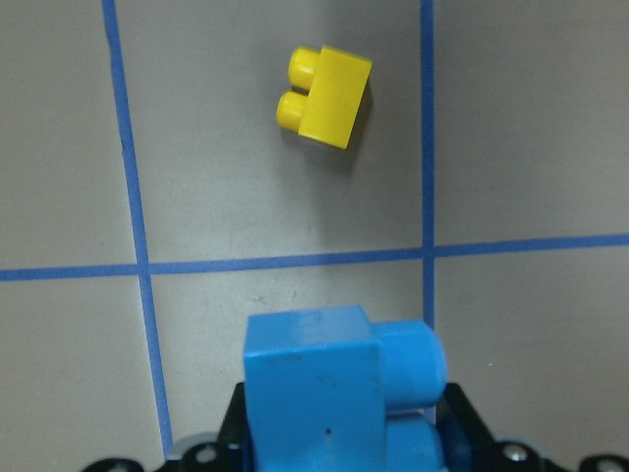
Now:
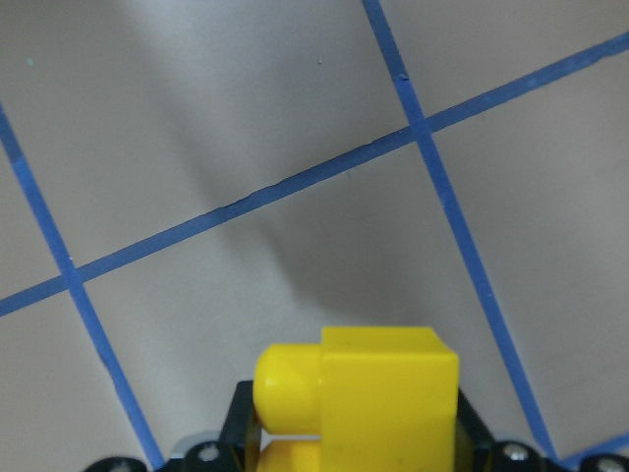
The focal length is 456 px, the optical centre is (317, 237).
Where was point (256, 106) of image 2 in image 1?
out of view
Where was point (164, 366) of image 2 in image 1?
[176, 49]
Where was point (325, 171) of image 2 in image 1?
out of view
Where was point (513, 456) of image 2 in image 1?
on the gripper
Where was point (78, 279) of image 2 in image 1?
out of view
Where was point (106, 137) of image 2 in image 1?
out of view
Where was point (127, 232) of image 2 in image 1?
out of view
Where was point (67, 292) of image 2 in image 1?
out of view
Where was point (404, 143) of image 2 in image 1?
out of view
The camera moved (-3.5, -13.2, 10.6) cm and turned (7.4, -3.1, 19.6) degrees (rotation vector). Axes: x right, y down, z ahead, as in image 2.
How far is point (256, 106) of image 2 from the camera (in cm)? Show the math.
Same point in image 1: out of view, so can't triangulate
Depth ≈ 25.3 cm
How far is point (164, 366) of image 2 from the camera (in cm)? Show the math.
Same point in image 1: (176, 49)
Lens distortion: small
With the camera's turn undone = (176, 49) rotated by (-7.4, 3.1, -19.6) degrees = (165, 166)
Parallax in y = 166 − 366 = -200 px
Pixels from centre = 166 − 237 = -71 px
Depth = (focal length × move down − pixels from centre × move ahead) / parallax = (456 × (-13.2) − (-71) × 10.6) / (-200) = (-6019.2 − (-752.6)) / (-200) = -5266.6 / (-200) = 26.3 cm
